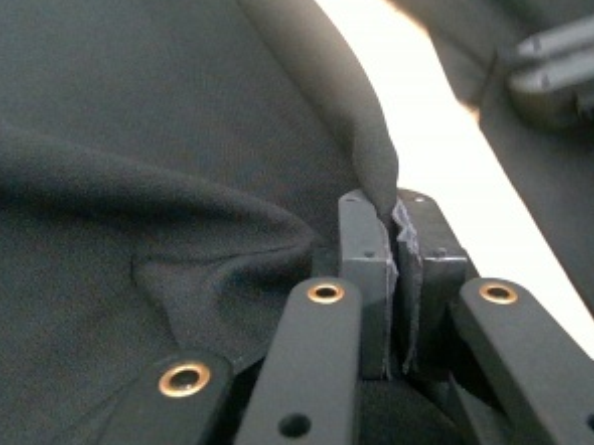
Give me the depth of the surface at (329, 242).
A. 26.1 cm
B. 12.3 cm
B

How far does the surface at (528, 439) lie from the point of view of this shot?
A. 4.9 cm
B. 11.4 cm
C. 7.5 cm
A

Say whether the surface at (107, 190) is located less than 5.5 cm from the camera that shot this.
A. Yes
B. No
B

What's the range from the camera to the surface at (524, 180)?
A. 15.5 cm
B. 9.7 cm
A

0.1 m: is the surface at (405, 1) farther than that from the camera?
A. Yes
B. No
A

